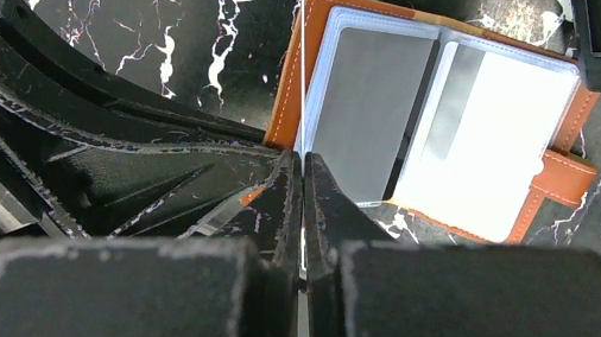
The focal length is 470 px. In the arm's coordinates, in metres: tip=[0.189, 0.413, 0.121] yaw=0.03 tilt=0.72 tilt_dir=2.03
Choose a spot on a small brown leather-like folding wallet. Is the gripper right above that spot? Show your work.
Small brown leather-like folding wallet: pixel (564, 178)
Where the gripper would land: (353, 121)
Error right in the picture ≈ 0.092 m
Error up in the picture ≈ -0.029 m
Picture right, in the arm's axes = (cos(yaw), sin(yaw)) = (cos(0.03), sin(0.03)) = (1.000, 0.030)
Picture up, in the arm's axes = (-sin(yaw), cos(yaw)) = (-0.030, 1.000)
Move = error right · picture right + error up · picture up = 0.092 · (1.000, 0.030) + (-0.029) · (-0.030, 1.000) = (0.093, -0.026) m
Target = tip + move = (0.189, 0.413) + (0.093, -0.026) = (0.282, 0.387) m
Length of the move = √(0.093² + (-0.026)²) = 0.097 m
Lined up (within 0.02 m)? 0.097 ≥ 0.02, so no
